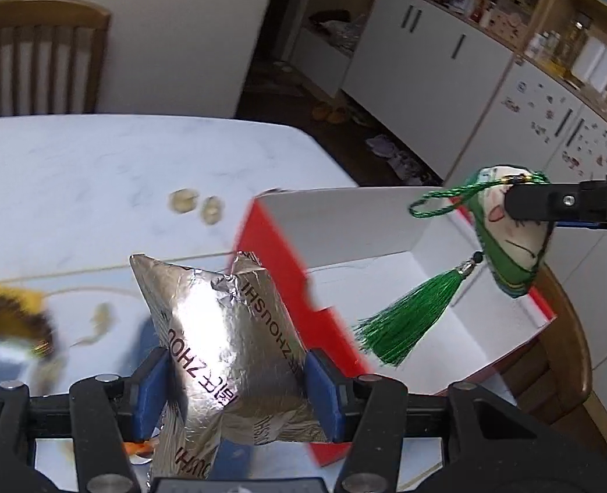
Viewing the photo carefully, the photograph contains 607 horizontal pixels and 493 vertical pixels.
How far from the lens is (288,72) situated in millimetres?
2970

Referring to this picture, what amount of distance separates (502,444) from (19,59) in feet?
4.182

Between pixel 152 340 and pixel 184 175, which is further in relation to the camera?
pixel 184 175

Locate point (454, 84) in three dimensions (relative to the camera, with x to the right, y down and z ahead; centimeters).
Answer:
(80.5, -82.9, 205.9)

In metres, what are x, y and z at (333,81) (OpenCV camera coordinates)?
(0.224, -1.109, 2.811)

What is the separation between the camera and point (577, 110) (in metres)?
1.567

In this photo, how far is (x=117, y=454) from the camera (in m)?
0.064

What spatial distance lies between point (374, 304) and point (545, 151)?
1.683 meters

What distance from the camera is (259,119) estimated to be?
8.052ft

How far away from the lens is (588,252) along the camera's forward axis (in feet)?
5.329

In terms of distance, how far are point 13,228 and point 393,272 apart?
1.467 ft

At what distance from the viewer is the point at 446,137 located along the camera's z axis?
2.167 m

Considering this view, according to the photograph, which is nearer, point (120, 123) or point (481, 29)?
point (120, 123)

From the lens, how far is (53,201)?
0.423 m

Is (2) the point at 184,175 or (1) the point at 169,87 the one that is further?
(1) the point at 169,87

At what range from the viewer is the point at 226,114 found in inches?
59.87

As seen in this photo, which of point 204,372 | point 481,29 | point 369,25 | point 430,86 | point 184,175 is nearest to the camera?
point 204,372

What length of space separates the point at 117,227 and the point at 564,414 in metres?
0.677

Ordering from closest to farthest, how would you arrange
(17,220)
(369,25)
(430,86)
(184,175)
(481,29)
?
(17,220), (184,175), (481,29), (430,86), (369,25)

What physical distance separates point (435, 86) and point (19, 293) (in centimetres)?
226.5

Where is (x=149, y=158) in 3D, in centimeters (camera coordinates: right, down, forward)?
(-20.0, -11.8, 54.1)

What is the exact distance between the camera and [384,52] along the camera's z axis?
2.386m

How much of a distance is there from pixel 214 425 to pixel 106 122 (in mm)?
562
